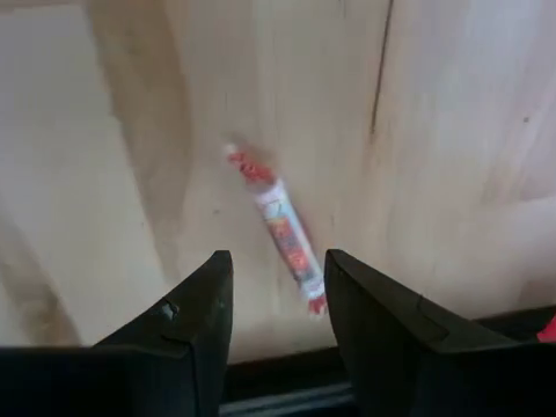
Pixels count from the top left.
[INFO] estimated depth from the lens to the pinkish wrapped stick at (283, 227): 14.6cm.
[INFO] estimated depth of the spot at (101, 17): 9.3cm.
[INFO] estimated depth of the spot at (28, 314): 14.8cm.
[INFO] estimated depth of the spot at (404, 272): 17.9cm.
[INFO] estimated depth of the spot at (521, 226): 17.6cm.
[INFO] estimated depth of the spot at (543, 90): 13.5cm.
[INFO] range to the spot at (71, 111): 10.5cm.
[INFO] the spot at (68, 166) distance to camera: 11.5cm.
